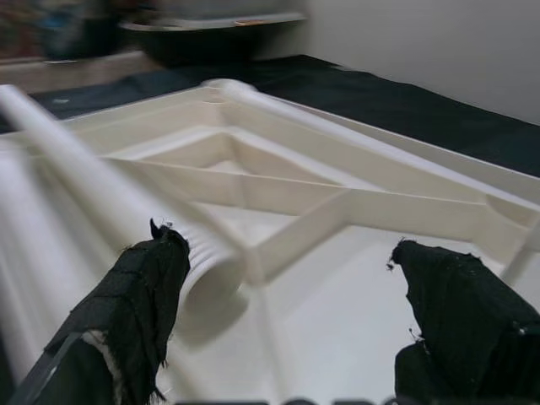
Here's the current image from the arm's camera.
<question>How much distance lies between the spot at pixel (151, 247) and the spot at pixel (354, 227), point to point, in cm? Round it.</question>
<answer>~20 cm</answer>
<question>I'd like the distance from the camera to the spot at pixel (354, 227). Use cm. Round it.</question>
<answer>~26 cm</answer>
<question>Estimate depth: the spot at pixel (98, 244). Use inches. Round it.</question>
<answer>~9 in</answer>
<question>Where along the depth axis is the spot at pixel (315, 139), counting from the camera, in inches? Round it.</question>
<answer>~15 in</answer>
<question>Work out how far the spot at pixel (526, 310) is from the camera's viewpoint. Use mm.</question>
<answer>~63 mm</answer>
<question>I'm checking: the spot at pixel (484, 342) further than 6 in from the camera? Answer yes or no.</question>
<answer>no</answer>
